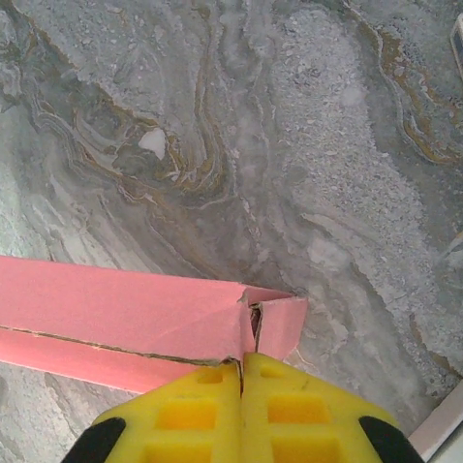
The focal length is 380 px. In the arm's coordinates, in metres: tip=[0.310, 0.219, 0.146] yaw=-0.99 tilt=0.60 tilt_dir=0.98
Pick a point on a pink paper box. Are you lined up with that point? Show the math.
Pink paper box: at (123, 329)
Where the gripper would land if it went straight down: (284, 332)
Error right in the picture ≈ -0.027 m
Error up in the picture ≈ 0.012 m
Picture right, in the arm's axes = (cos(yaw), sin(yaw)) = (cos(-0.99), sin(-0.99)) = (0.549, -0.836)
Picture up, in the arm's axes = (-sin(yaw), cos(yaw)) = (0.836, 0.549)
Move = error right × picture right + error up × picture up = -0.027 × (0.549, -0.836) + 0.012 × (0.836, 0.549) = (-0.005, 0.029) m
Goal = tip + move = (0.310, 0.219) + (-0.005, 0.029) = (0.305, 0.248) m
Distance to move = √((-0.005)² + 0.029²) = 0.029 m
Lined up (within 0.02 m)? 0.029 ≥ 0.02, so no
